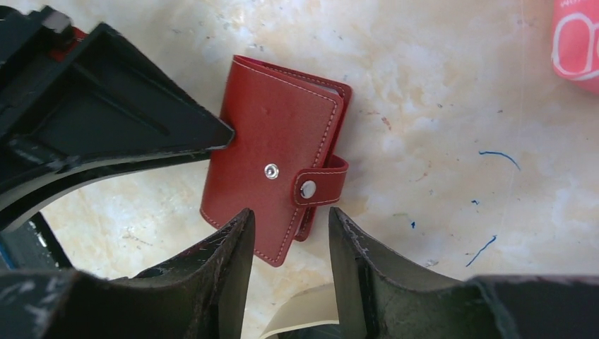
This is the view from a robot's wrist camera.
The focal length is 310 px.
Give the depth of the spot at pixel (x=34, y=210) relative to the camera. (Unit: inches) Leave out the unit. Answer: 6.4
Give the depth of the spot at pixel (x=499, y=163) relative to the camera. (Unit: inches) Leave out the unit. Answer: 6.3
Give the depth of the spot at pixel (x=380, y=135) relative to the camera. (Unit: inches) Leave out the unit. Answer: 6.9
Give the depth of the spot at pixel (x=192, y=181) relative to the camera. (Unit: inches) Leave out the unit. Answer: 9.0
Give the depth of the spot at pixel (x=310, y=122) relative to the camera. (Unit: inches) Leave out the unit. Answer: 6.1
